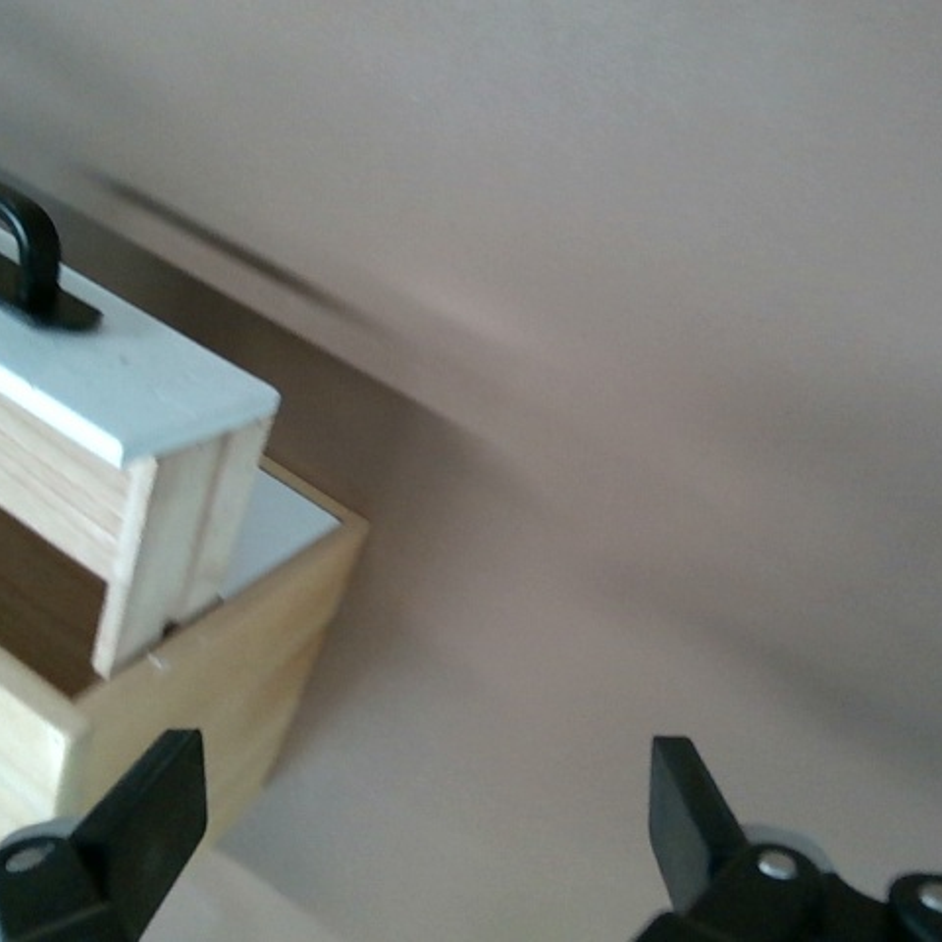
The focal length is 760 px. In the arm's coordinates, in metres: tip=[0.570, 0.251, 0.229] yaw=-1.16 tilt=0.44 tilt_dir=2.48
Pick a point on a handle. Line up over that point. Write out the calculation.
Handle: pixel (36, 293)
Going straight down, the gripper lands at: (636, 457)
Gap right in the picture ≈ -0.184 m
Gap up in the picture ≈ 0.087 m
Picture right, in the arm's axes = (cos(yaw), sin(yaw)) = (cos(-1.16), sin(-1.16)) = (0.399, -0.917)
Picture up, in the arm's axes = (-sin(yaw), cos(yaw)) = (0.917, 0.399)
Move = gap right * picture right + gap up * picture up = -0.184 * (0.399, -0.917) + 0.087 * (0.917, 0.399) = (0.006, 0.203) m
Goal = tip + move = (0.570, 0.251) + (0.006, 0.203) = (0.576, 0.454) m
Distance to move = sqrt(0.006^2 + 0.203^2) = 0.203 m
Already lined up (within 0.02 m)? 0.203 >= 0.02, so no
